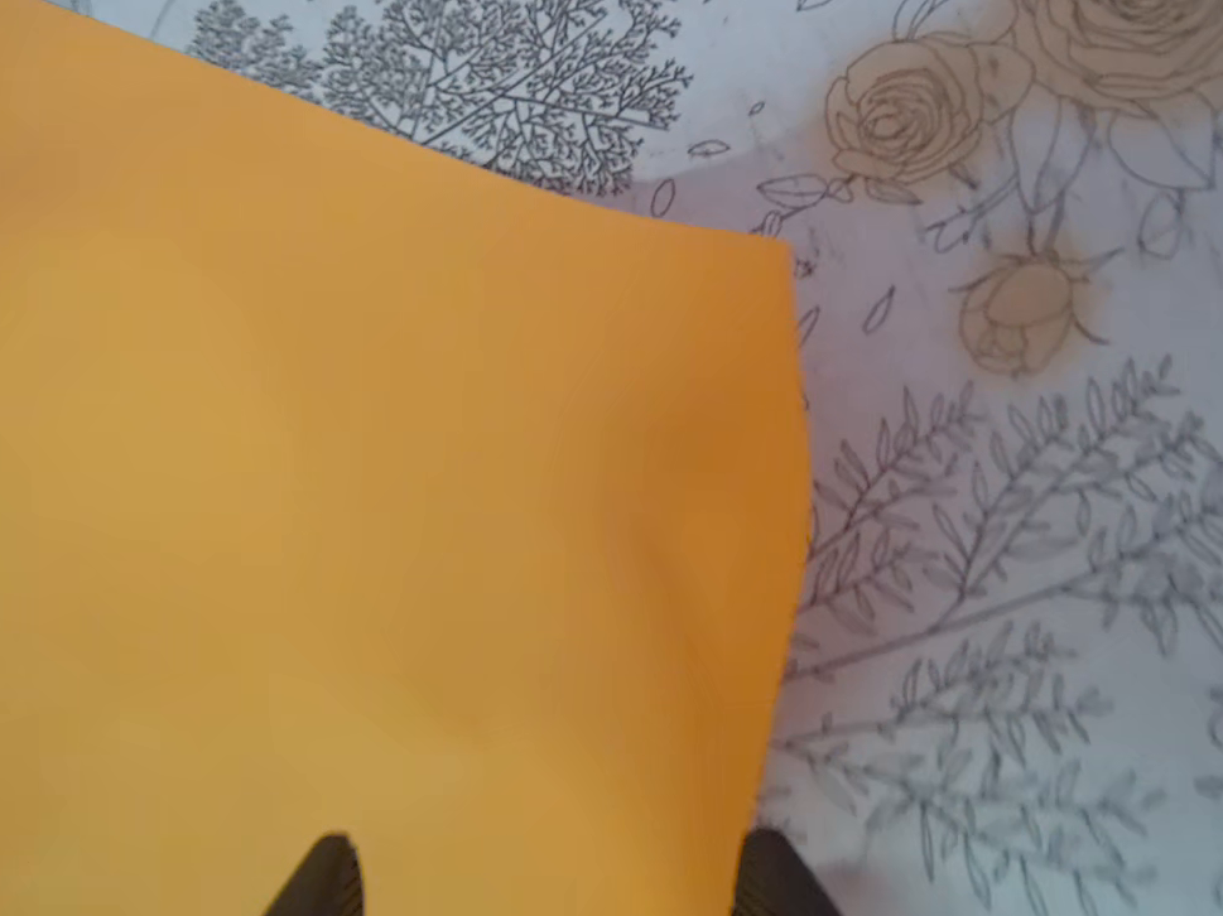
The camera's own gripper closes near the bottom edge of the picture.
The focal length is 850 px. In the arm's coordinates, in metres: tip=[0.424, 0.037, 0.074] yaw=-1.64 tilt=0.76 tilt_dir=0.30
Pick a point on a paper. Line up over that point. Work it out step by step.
Paper: pixel (38, 481)
Spot straight below the gripper: (644, 794)
Error right in the image ≈ -0.139 m
Error up in the image ≈ 0.058 m
Image right, in the arm's axes = (cos(yaw), sin(yaw)) = (cos(-1.64), sin(-1.64)) = (-0.069, -0.998)
Image up, in the arm's axes = (-sin(yaw), cos(yaw)) = (0.998, -0.069)
Move = error right × image right + error up × image up = -0.139 × (-0.069, -0.998) + 0.058 × (0.998, -0.069) = (0.067, 0.135) m
New position = tip + move = (0.424, 0.037) + (0.067, 0.135) = (0.491, 0.172) m
Distance to move = √(0.067² + 0.135²) = 0.151 m
Lined up to begin with (within 0.02 m)? 0.151 ≥ 0.02, so no
